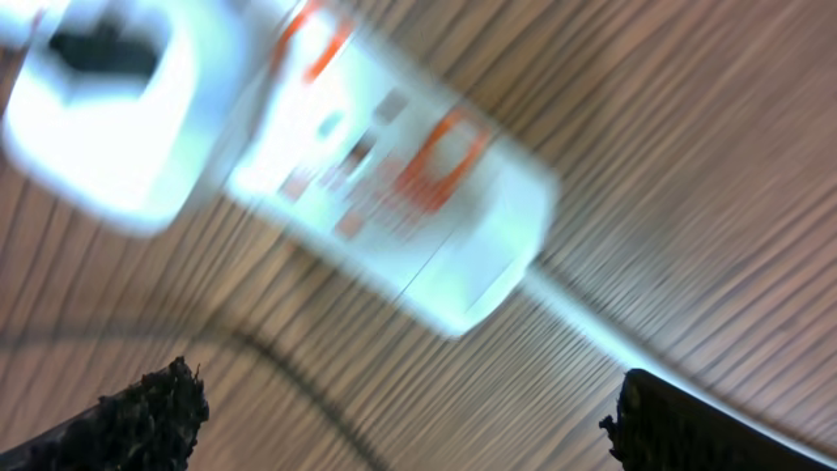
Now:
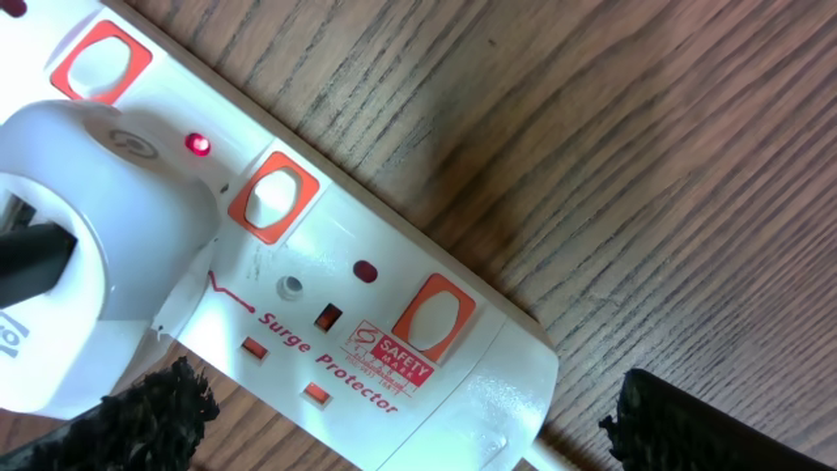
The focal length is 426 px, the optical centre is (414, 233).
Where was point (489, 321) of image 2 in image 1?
[492, 156]
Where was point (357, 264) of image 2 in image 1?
[380, 107]
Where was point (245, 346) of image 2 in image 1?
[284, 187]
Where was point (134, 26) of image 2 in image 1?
out of view
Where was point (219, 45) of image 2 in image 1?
out of view
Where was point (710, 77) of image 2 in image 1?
out of view
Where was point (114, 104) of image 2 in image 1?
out of view
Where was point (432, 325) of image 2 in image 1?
[444, 159]
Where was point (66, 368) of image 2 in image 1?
[154, 167]
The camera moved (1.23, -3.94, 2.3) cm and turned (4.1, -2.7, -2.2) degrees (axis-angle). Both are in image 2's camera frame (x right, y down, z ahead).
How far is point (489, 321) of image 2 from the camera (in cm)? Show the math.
In image 1: (492, 156)
Lens distortion: small
With the camera's turn undone = (492, 156) rotated by (-4.1, 2.7, 2.2) degrees = (514, 190)
Shift in y = 190 − 321 = -131 px
Pixels from centre = 190 − 233 = -43 px
Depth = (focal length × move down − pixels from centre × move ahead) / shift = (426 × (-3.94) − (-43) × 2.3) / (-131) = (-1678.44 − (-98.9)) / (-131) = -1579.54 / (-131) = 12.1 cm
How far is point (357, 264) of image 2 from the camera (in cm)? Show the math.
In image 1: (380, 107)
Lens distortion: small
With the camera's turn undone = (380, 107) rotated by (-4.1, 2.7, 2.2) degrees = (405, 139)
Shift in y = 139 − 264 = -125 px
Pixels from centre = 139 − 233 = -94 px
Depth = (focal length × move down − pixels from centre × move ahead) / shift = (426 × (-3.94) − (-94) × 2.3) / (-125) = (-1678.44 − (-216.2)) / (-125) = -1462.24 / (-125) = 11.7 cm
